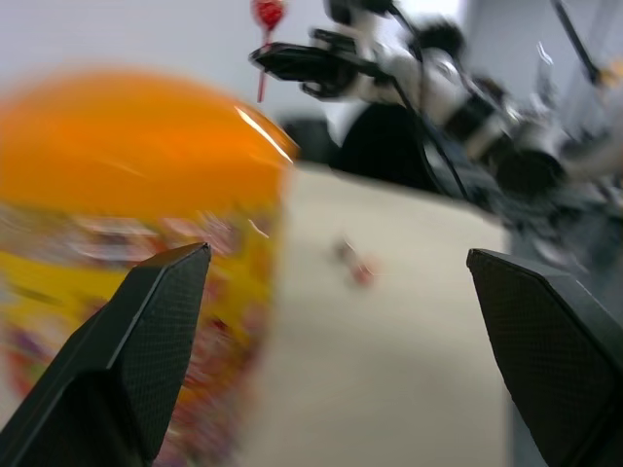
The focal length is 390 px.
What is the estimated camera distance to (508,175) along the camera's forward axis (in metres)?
0.365

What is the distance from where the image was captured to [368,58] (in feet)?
1.174

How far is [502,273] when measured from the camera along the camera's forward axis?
0.086 metres

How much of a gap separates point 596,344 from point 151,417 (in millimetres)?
74

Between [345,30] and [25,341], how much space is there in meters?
0.344

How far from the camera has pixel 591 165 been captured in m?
0.335

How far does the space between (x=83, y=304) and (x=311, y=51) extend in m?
0.304

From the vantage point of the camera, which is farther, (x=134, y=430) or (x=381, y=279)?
(x=381, y=279)

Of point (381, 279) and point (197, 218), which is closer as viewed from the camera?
point (197, 218)

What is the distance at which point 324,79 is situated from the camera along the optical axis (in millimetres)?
366

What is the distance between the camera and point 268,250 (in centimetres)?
16.4

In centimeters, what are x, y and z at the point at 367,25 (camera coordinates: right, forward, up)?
(5.1, 34.8, 19.2)

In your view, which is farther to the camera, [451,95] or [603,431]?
[451,95]

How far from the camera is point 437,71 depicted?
360 millimetres

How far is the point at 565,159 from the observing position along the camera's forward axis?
343 millimetres

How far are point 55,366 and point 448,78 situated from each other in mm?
386

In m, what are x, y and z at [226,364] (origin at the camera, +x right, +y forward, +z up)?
(-0.037, 0.168, -0.057)

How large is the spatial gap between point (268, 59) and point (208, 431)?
0.996ft

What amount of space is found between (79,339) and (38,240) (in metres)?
0.078

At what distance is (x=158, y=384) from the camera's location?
2.69 inches

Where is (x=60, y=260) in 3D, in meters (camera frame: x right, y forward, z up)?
(-0.080, 0.122, -0.008)

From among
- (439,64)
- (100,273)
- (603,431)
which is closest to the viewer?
(603,431)

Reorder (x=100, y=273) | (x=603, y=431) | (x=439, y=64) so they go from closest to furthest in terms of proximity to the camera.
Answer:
1. (x=603, y=431)
2. (x=100, y=273)
3. (x=439, y=64)
